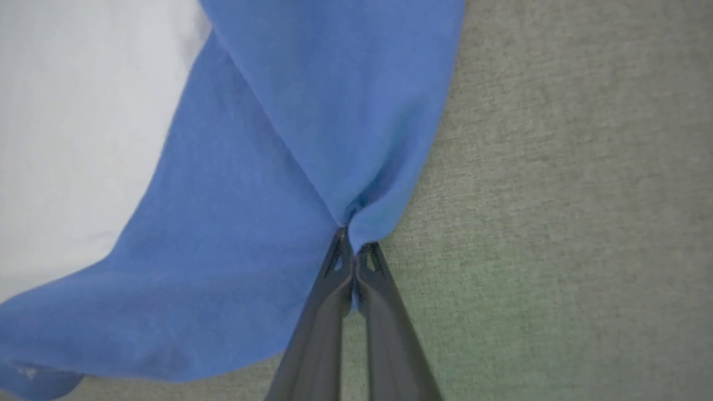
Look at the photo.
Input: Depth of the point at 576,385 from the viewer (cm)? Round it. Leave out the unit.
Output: 9
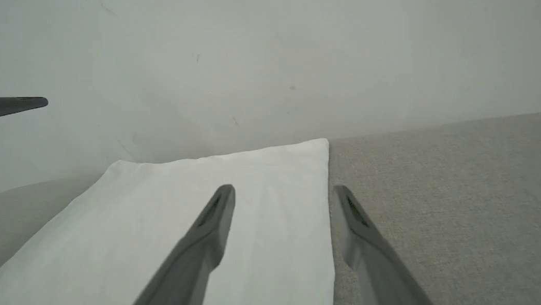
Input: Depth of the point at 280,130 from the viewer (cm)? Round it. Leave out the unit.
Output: 51
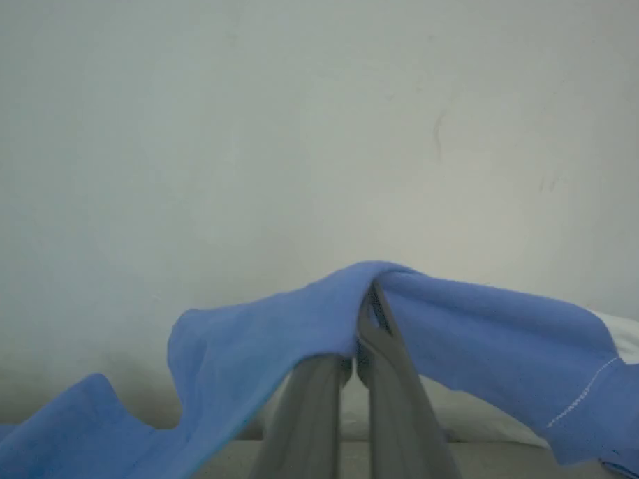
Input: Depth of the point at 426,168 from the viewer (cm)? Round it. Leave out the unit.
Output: 24
